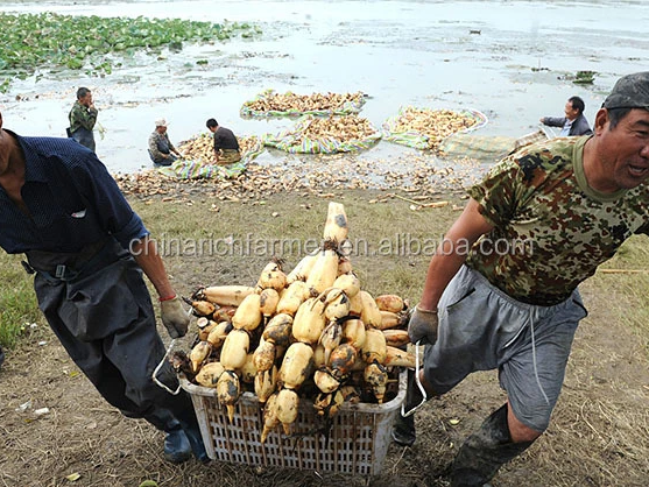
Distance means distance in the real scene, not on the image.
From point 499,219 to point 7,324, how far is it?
3850mm

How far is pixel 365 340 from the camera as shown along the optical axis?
2.23 meters

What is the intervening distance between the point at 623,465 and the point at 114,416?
3124 mm

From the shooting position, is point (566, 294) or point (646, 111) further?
point (566, 294)

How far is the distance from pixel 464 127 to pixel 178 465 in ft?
34.2

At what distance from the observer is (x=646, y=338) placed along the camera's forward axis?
3.97 meters

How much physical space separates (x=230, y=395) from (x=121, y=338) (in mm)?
791

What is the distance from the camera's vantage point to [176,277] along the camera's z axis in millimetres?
5185

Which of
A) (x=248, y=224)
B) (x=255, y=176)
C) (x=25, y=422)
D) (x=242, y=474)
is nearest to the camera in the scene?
(x=242, y=474)

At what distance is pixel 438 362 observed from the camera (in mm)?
2600

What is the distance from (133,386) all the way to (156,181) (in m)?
6.58

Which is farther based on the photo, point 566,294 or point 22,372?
point 22,372

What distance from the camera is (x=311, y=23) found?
1328 inches

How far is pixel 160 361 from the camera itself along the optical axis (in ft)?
8.32

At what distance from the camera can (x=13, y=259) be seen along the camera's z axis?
542 cm

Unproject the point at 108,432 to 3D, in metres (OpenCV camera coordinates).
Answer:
(-1.35, 1.19, 3.14)

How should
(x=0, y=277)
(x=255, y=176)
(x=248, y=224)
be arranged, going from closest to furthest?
1. (x=0, y=277)
2. (x=248, y=224)
3. (x=255, y=176)

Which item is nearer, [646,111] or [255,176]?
[646,111]

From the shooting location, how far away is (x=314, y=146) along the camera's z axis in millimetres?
10308

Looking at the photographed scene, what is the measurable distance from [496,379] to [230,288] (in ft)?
6.98

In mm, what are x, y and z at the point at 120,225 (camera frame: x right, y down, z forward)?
(-958, -85, 2355)

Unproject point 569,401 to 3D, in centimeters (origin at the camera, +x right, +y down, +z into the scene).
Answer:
(164, 106, 332)

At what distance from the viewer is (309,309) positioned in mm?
2192
